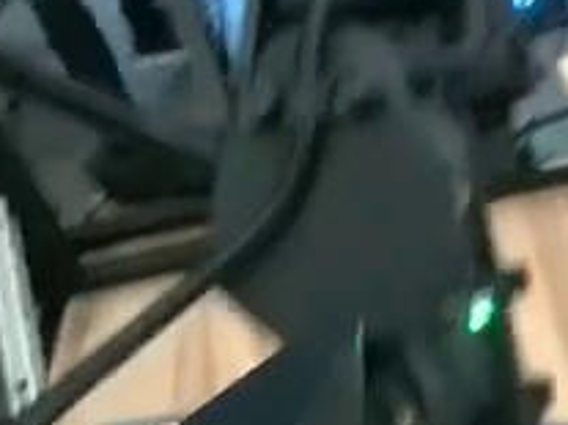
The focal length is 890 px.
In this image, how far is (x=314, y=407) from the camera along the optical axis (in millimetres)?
80

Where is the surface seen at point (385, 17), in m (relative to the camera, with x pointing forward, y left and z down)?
(0.276, -0.032, -0.060)

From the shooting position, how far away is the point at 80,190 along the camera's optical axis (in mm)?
825

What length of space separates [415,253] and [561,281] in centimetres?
43.5

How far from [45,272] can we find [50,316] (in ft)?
0.12

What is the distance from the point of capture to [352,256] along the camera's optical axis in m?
0.22

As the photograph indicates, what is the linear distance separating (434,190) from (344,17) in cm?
8.5

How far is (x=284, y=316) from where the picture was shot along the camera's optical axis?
23.2 centimetres

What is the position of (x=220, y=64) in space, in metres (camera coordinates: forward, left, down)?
(1.836, 0.116, -0.297)

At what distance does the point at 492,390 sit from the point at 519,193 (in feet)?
1.45

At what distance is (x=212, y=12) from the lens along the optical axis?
5.866 feet

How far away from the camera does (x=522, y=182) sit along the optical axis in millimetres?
697

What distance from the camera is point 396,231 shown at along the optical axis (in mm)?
214

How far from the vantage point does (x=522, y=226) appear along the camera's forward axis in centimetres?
67.2

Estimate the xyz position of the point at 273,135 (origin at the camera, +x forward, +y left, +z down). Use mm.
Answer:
(229, 2, -19)

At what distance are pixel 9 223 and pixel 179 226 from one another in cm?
13.5

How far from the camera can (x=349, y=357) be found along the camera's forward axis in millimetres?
95
